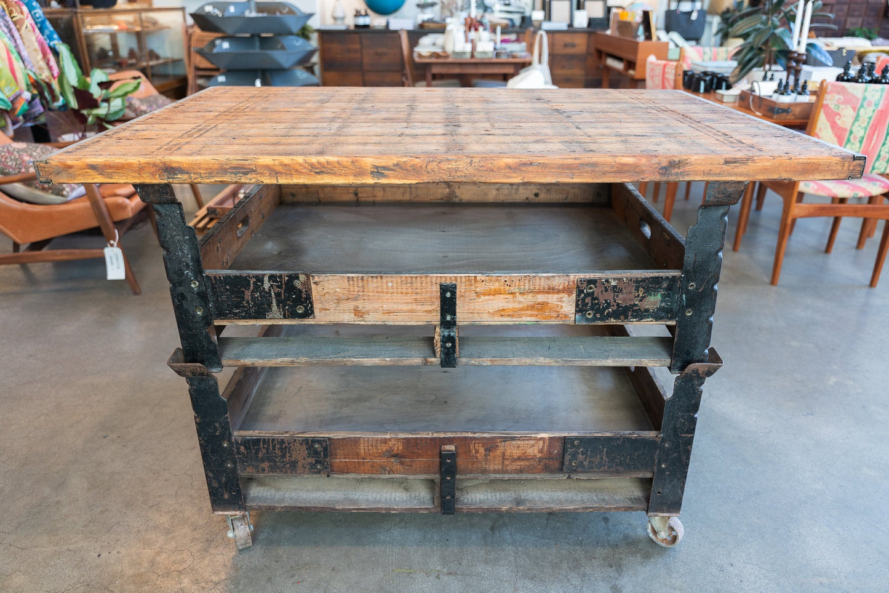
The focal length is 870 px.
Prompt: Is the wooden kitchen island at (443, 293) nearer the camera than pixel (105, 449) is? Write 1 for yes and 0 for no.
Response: 1

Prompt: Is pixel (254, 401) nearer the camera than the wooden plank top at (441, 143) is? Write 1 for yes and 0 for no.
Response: 0

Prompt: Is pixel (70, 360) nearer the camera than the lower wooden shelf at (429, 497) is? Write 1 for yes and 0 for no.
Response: 0

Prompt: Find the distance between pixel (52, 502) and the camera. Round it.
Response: Approximately 173 cm.

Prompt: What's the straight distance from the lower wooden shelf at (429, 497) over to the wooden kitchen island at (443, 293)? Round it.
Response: Approximately 39 cm.

